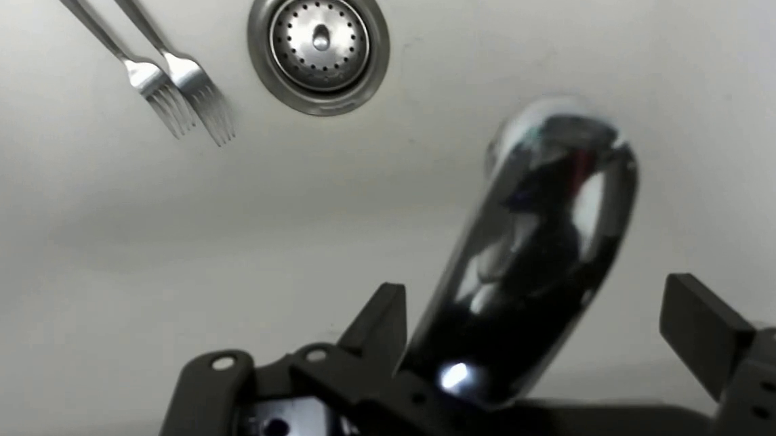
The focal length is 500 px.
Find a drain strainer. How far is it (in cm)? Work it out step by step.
Pixel: (317, 29)
Endpoints: (272, 41), (367, 41)
Size in pixels = 367 − 272 = 95 px
Real size ≈ 7.7 cm
Depth = focal length × real size ÷ size in pixels = 500 × 7.7 ÷ 95 = 40.5 cm
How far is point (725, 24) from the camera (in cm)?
37.2
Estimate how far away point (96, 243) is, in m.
0.43
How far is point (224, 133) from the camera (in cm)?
42.3
